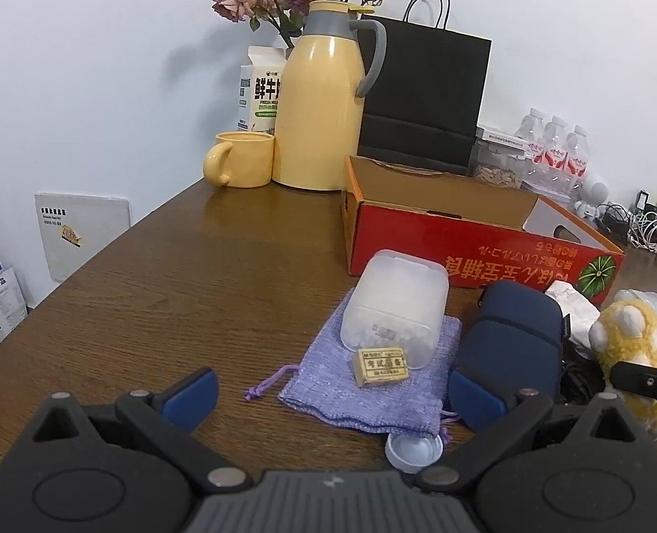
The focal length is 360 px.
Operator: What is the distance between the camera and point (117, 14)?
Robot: About 65.3 centimetres.
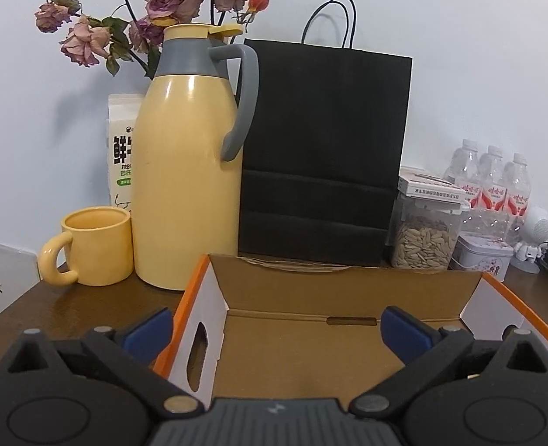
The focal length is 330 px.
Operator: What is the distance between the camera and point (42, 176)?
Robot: About 63.7 centimetres.
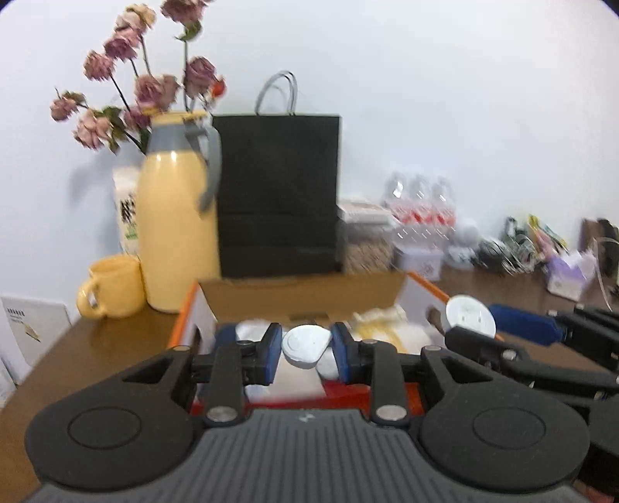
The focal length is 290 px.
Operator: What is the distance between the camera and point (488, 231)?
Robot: About 72.9 centimetres.
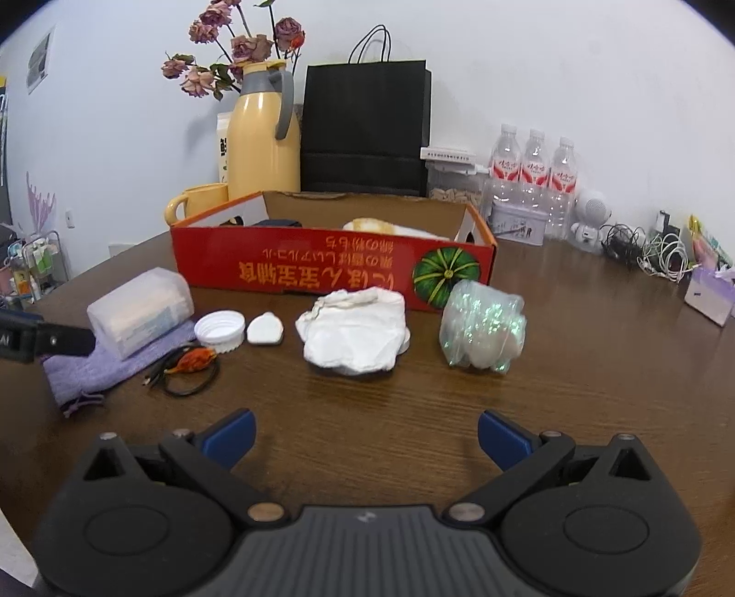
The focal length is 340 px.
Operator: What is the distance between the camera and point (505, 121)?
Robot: About 57.7 centimetres.
